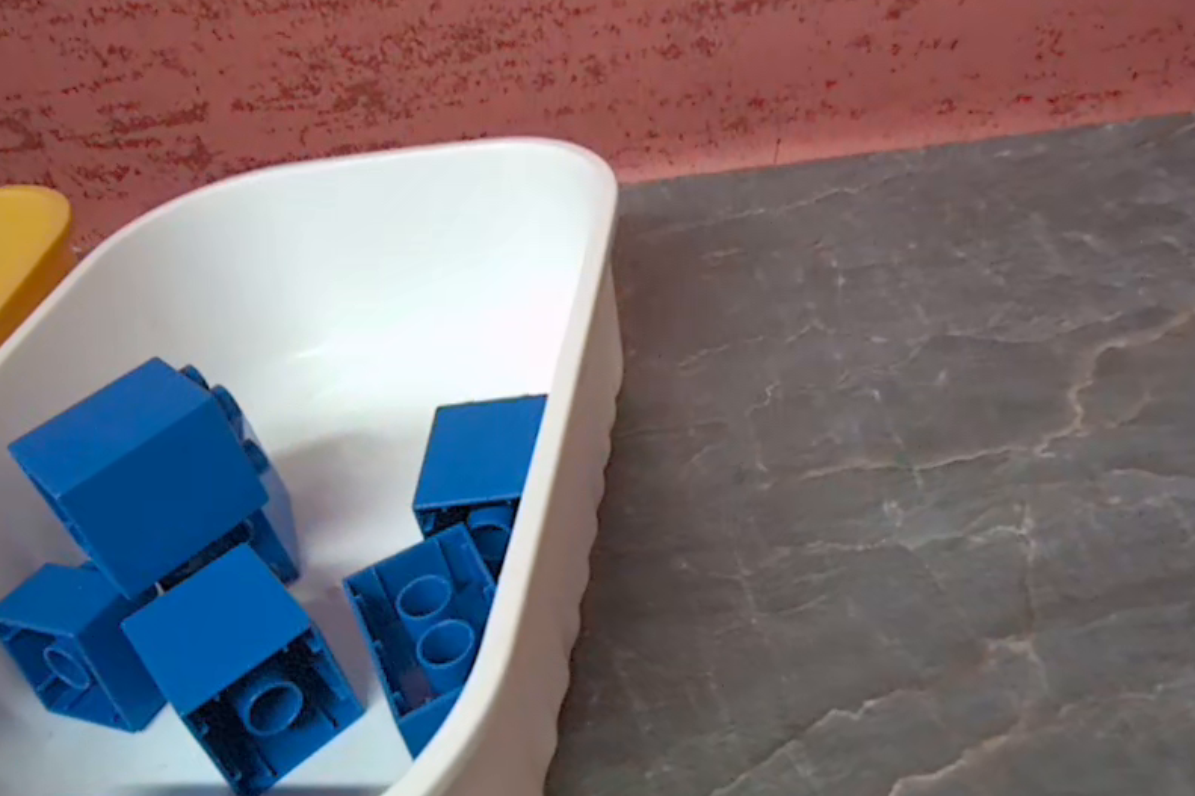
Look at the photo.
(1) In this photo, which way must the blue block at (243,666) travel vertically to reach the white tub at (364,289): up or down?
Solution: Up.
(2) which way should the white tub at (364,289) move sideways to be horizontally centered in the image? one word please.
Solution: Right.
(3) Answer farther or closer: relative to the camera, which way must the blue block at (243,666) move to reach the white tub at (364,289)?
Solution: Farther.
